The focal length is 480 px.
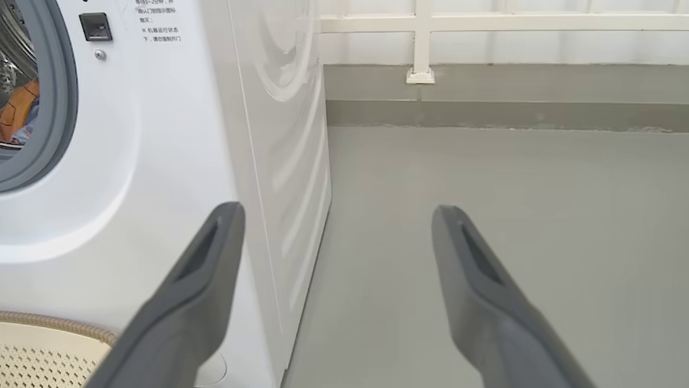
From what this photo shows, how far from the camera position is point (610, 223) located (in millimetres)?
826

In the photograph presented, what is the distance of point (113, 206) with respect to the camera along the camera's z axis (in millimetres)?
426

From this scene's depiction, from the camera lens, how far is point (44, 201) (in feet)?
1.50

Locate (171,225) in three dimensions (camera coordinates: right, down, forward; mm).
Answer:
(-154, 29, 426)

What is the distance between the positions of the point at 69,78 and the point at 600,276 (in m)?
0.73

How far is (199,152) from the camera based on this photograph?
0.38 metres

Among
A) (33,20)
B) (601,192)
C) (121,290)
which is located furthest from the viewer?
(601,192)

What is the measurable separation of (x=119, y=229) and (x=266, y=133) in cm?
16.3

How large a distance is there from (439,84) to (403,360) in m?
0.75

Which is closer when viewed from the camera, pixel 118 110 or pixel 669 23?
pixel 118 110

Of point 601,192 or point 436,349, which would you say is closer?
point 436,349

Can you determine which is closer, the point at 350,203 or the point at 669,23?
the point at 350,203

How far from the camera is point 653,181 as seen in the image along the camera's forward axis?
92.0 centimetres

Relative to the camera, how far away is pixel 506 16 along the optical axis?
3.500 feet

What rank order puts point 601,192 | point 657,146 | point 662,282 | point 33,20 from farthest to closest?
point 657,146, point 601,192, point 662,282, point 33,20

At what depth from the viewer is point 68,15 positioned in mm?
339

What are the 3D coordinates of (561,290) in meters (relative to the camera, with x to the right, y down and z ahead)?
(0.308, 0.136, 0.705)

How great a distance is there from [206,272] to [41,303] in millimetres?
543

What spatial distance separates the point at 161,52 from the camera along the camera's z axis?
1.085 ft

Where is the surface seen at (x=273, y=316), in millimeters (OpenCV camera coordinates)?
(-77, 132, 530)

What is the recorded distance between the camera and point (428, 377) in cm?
60.0

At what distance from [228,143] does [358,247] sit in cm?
45.9

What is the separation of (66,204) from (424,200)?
0.61m
